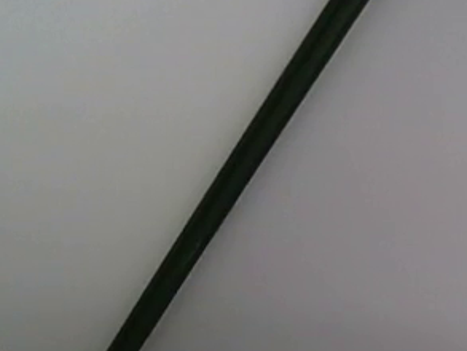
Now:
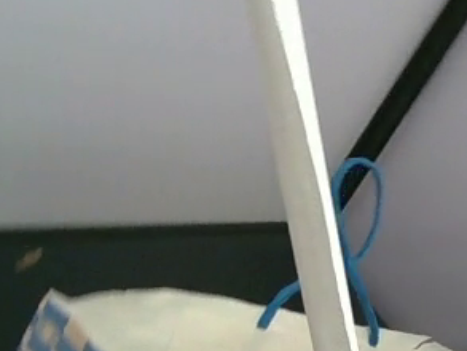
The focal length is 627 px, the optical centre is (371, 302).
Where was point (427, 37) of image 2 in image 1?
[219, 180]
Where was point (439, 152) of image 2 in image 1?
[239, 292]
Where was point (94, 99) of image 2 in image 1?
out of view
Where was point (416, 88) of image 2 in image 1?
[211, 229]
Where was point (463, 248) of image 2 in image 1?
out of view
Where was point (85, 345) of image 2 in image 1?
out of view
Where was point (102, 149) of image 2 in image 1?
out of view
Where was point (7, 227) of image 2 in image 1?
out of view
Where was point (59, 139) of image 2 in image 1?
out of view
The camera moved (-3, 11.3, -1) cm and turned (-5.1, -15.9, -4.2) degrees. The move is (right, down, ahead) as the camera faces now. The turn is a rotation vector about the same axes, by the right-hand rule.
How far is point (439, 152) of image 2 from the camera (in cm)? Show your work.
In image 1: (239, 292)
Lens distortion: small
With the camera's turn undone = (239, 292) rotated by (5.1, 15.9, 4.2) degrees = (418, 233)
Disparity in y = 233 − 152 = 81 px
Pixels from centre = 233 − 302 = -69 px
Depth = (focal length × move down − pixels from centre × move ahead) ÷ disparity = (627 × 11.3 − (-69) × (-1)) ÷ 81 = (7085.1 − 69) ÷ 81 = 7016.1 ÷ 81 = 86.6 cm
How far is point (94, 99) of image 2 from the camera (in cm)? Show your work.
In image 1: out of view, so can't triangulate
Depth ≈ 59.4 cm
